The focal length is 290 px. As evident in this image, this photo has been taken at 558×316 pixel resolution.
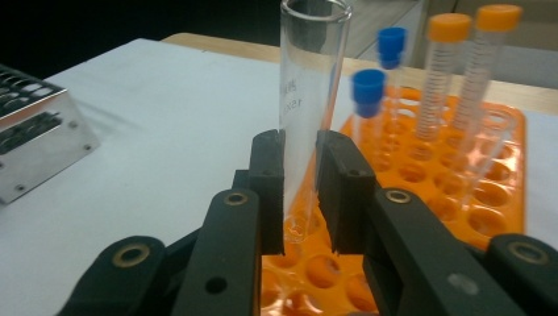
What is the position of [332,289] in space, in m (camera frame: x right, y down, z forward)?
(0.026, 0.065, 0.140)

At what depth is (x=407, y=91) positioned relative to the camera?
26.6 cm

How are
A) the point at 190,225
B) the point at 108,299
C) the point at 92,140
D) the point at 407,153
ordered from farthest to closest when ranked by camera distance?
the point at 92,140, the point at 190,225, the point at 407,153, the point at 108,299

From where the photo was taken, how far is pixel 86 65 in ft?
1.74

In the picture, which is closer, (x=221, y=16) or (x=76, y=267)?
(x=76, y=267)

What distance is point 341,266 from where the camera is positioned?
0.485ft

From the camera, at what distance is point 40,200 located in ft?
0.90

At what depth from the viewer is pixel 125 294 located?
49 mm

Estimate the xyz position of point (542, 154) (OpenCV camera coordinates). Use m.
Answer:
(0.240, -0.003, 0.258)

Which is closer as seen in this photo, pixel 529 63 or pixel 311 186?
pixel 311 186

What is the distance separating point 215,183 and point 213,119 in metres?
0.11

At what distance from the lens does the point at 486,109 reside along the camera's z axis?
234mm

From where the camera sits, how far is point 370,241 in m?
0.08

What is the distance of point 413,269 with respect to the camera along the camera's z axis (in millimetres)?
52

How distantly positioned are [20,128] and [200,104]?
0.18m

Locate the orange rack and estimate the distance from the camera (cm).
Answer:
(462, 198), 17.2 cm

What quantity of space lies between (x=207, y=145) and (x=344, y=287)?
8.70 inches

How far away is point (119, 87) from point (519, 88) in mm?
566
